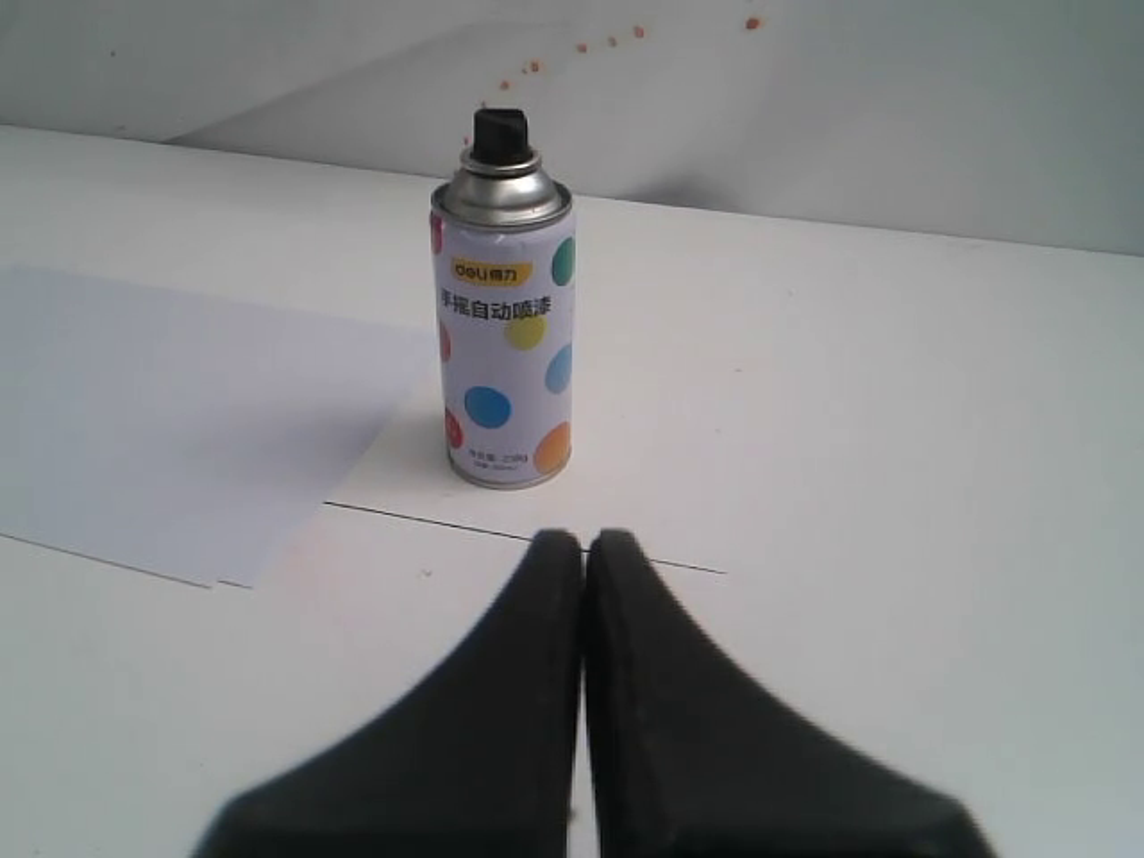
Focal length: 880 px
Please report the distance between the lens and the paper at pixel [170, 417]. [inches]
The depth is 17.7 inches.
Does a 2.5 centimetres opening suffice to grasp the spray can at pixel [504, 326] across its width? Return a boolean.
False
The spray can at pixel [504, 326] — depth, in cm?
36.3 centimetres or so.
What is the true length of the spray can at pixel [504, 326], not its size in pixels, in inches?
It comes to about 6.6 inches.
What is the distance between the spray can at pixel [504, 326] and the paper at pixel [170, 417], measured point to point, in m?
Looks like 0.200 metres.
